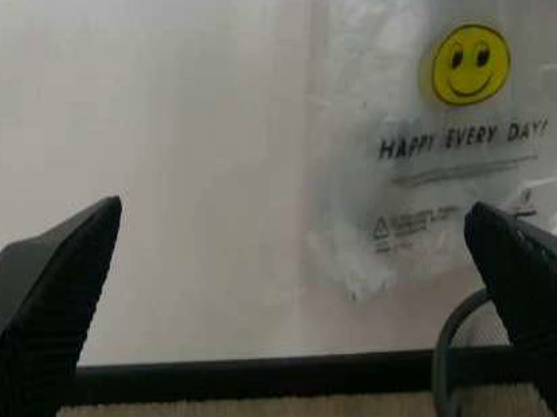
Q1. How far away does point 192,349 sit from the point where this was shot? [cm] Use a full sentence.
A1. The distance from the camera to point 192,349 is 59.1 cm.

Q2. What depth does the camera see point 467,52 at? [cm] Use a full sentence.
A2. Seen from the camera, point 467,52 lies at a depth of 44.4 cm.

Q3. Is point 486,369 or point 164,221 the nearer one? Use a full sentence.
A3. Comparing how far point 486,369 and point 164,221 are from the camera, the nearer is point 164,221.

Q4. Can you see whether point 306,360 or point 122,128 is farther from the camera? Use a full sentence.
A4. Depth comparison of point 306,360 and point 122,128: the farther is point 306,360.

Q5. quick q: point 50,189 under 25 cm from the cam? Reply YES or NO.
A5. NO.

